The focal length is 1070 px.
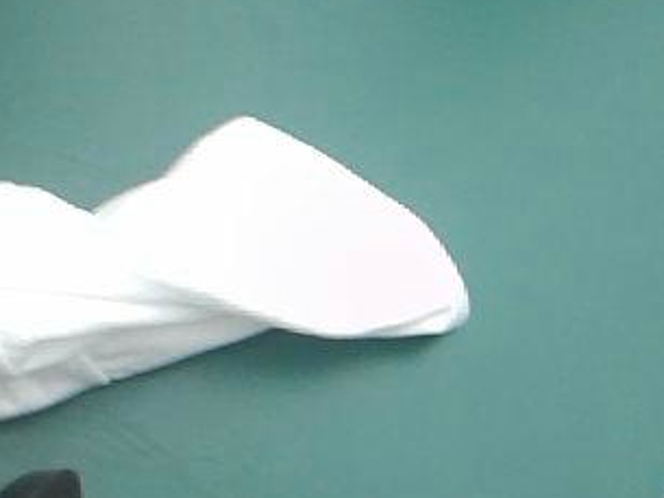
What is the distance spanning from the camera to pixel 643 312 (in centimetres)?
40.0

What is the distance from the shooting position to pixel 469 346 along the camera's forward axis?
386 millimetres

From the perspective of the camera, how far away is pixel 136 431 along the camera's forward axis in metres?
0.36

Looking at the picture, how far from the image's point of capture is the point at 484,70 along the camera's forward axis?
0.42m

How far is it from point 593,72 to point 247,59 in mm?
139

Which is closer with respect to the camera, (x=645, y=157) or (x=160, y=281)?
(x=160, y=281)

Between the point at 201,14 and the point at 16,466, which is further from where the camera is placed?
the point at 201,14

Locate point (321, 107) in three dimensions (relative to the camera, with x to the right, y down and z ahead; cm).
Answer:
(-0.4, -5.4, 41.0)

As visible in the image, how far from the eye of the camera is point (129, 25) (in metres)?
0.41

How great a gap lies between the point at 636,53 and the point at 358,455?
203 millimetres

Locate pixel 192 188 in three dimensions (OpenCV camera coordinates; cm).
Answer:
(-4.7, -2.1, 36.5)

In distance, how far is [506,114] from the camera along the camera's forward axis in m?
0.42

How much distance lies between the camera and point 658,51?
0.44m

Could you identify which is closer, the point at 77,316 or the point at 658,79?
the point at 77,316

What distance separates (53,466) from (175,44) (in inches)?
6.38

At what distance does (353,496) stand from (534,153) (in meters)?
0.15

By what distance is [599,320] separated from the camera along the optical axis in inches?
15.61

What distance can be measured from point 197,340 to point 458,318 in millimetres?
94

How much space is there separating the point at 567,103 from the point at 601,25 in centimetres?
4.1

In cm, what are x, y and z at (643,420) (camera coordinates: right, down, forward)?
(11.3, 6.2, 38.5)

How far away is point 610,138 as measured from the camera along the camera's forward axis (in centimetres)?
42.3
